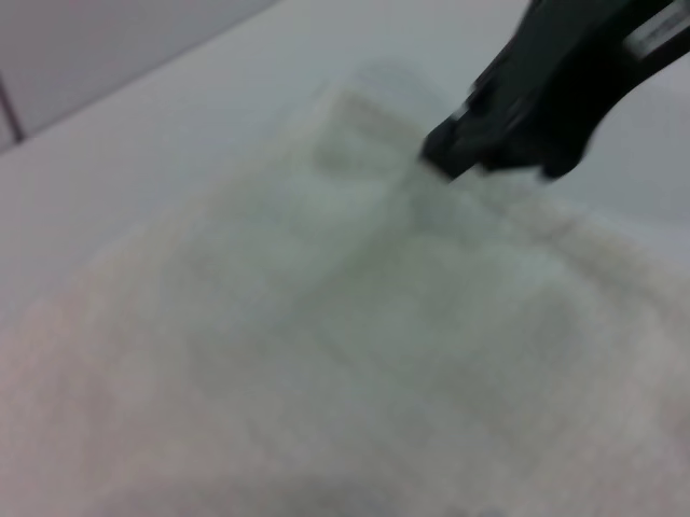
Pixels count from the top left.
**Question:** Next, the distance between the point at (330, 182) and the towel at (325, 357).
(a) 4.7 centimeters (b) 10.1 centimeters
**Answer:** (b)

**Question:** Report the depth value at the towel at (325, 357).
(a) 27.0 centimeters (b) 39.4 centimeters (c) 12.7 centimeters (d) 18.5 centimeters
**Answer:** (a)

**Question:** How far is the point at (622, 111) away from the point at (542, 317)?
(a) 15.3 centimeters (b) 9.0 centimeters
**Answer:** (a)

